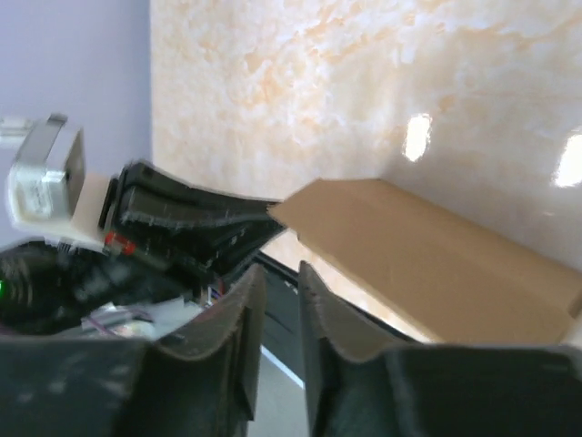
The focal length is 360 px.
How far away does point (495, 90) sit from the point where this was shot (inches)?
9.9 in
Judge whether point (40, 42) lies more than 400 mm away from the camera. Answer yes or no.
Yes
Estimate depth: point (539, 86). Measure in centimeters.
23.3 cm
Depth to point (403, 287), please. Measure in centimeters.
19.4 cm
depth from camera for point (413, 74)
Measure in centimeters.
29.6 cm
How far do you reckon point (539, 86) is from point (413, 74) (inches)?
3.7 in
